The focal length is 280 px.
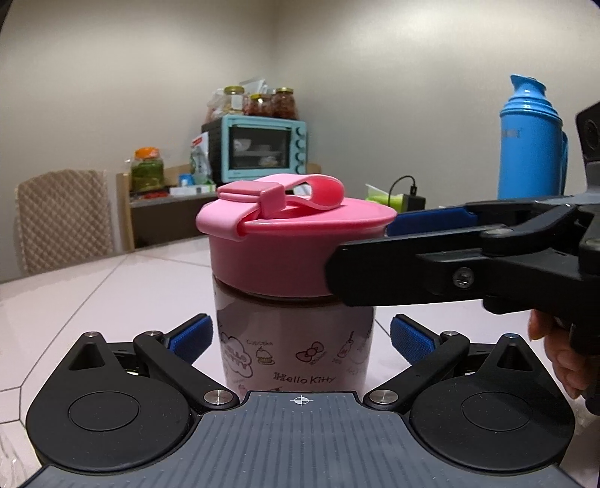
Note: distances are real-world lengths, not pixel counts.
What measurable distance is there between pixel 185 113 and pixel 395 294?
1426 mm

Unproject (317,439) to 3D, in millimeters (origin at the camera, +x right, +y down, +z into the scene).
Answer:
(3, 38, 47)

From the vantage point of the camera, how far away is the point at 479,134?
30.11 inches

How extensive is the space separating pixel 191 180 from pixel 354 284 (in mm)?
1273

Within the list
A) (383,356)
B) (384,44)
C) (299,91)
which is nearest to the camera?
(383,356)

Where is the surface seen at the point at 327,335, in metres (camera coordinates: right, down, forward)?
(0.012, 0.036, 0.112)

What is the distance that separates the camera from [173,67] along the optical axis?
1.071 m

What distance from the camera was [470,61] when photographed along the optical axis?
27.40 inches

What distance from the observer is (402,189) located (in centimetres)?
103.8

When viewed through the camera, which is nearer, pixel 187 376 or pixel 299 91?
pixel 187 376

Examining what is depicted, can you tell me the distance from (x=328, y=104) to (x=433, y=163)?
587 millimetres

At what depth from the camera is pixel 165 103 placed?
3.640ft

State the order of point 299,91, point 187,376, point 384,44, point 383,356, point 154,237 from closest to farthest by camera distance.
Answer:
point 187,376 < point 383,356 < point 384,44 < point 154,237 < point 299,91

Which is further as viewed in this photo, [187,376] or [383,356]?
[383,356]

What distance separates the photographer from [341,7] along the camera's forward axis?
3.257ft

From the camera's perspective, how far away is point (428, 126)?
89.7 centimetres

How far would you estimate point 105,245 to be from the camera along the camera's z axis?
3.126ft

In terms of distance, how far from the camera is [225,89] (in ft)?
3.537

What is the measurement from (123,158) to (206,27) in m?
0.826

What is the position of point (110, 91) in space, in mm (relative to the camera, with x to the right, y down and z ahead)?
(-861, -713, 913)

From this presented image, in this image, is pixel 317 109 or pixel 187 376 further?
pixel 317 109

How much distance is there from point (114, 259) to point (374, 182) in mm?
993

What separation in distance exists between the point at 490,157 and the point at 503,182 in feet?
1.717
